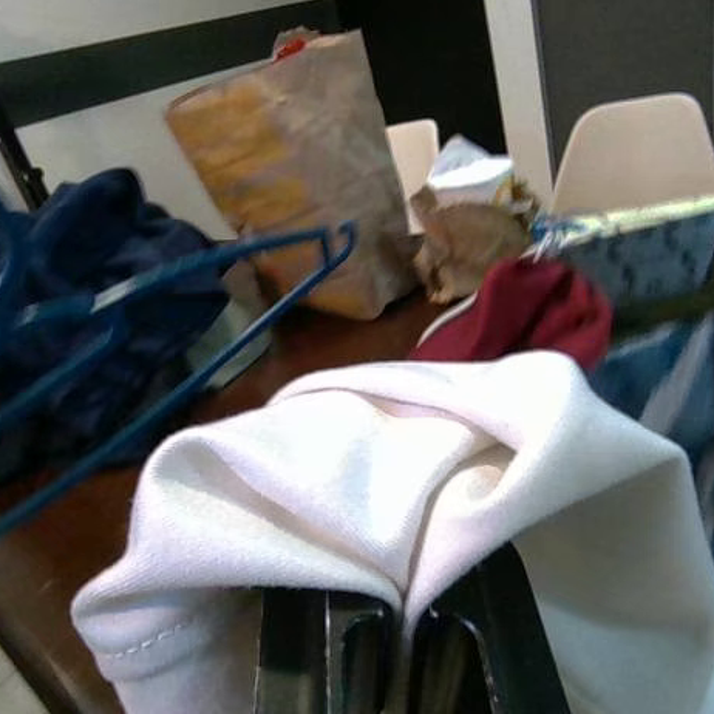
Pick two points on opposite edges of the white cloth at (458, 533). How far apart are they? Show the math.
Real span ≈ 7.4 cm
Edge pixels: (129, 533), (703, 533)
Span in the image = 703 − 129 = 574 px
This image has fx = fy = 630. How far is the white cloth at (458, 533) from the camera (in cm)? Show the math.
Distance from the camera = focal length × real span ÷ span in the image = 630 × 7.4 ÷ 574 = 8.1 cm
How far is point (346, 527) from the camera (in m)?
0.069
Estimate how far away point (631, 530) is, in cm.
8.3
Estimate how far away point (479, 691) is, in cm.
6.4
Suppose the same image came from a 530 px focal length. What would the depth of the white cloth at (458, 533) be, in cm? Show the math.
Distance from the camera = focal length × real span ÷ span in the image = 530 × 7.4 ÷ 574 = 6.8 cm
